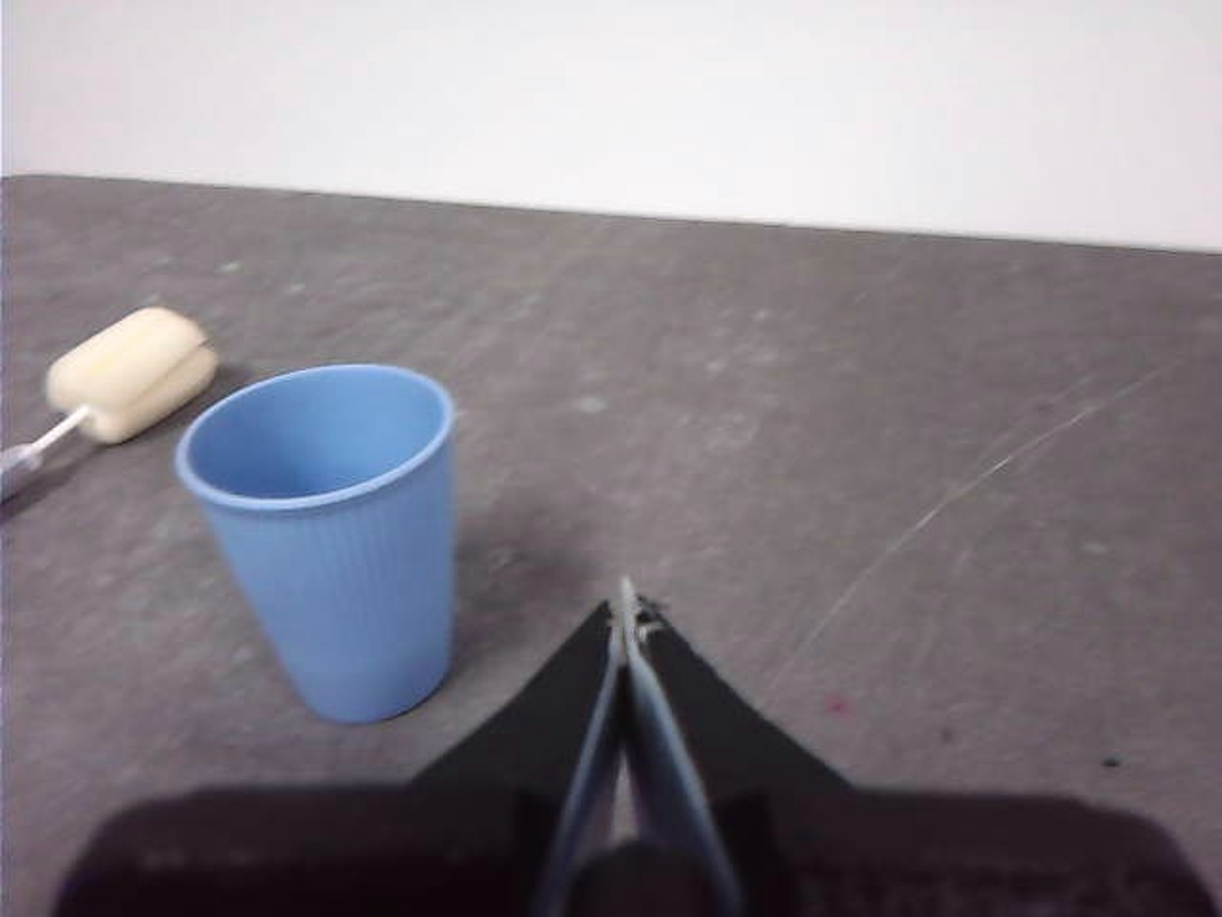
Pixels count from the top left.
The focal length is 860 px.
To fit around the cup at pixel column 335, row 533, the fingers should spread 72 mm.
The length of the cup at pixel column 335, row 533 is about 122 mm.
From the pale curved scratch at pixel column 936, row 511 to the cup at pixel column 335, row 533 it is 275 mm.
Of the pair the cup at pixel column 335, row 533 and the pale curved scratch at pixel column 936, row 511, the one farther out is the pale curved scratch.
